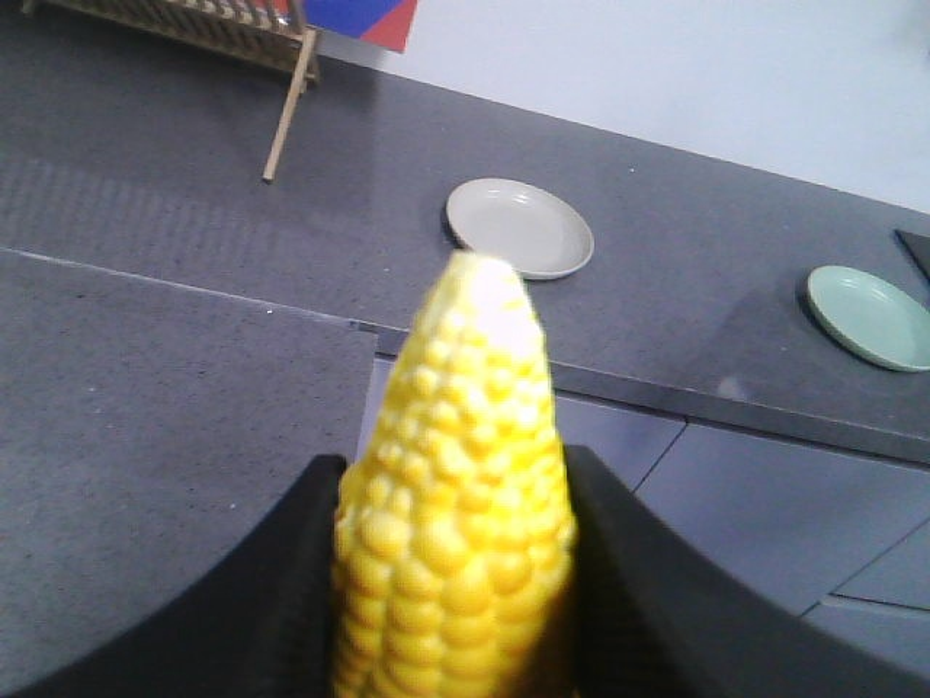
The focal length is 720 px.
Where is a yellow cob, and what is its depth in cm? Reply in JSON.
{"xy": [457, 522], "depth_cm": 9.3}
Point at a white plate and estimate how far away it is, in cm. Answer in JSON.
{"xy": [504, 218], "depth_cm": 97.6}
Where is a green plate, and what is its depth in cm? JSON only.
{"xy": [866, 313], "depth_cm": 103.6}
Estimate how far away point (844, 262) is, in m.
1.14
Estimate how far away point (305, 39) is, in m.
0.90
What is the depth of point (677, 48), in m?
1.17
